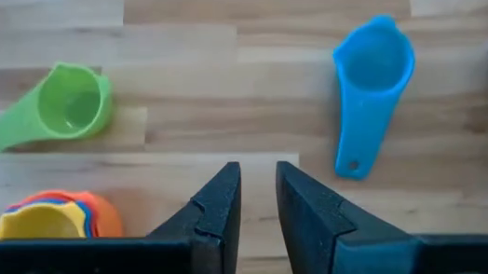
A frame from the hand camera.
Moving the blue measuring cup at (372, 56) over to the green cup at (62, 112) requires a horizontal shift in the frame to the left.
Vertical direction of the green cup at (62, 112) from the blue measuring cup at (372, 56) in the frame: down
